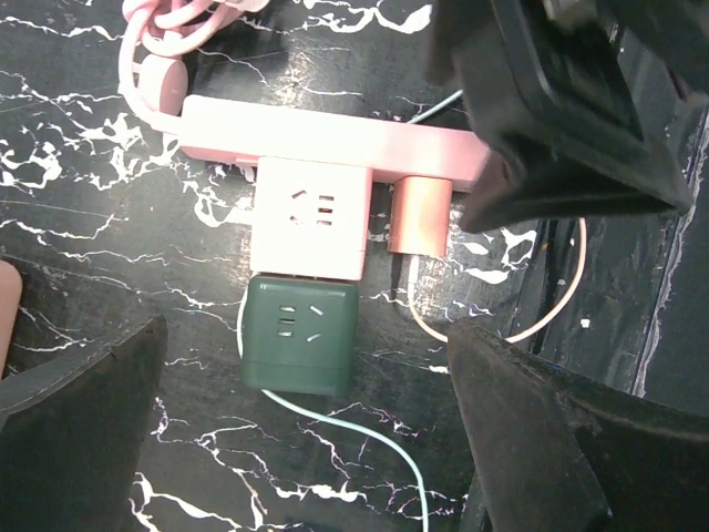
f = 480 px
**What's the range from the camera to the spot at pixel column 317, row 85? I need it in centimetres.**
30.6 cm

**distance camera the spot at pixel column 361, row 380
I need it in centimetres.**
30.9 cm

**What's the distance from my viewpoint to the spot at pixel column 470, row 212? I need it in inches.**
7.5 in

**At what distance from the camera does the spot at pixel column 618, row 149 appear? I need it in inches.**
4.6 in

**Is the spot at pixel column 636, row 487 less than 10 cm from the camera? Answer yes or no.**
yes

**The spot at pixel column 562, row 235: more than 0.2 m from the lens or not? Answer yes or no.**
yes

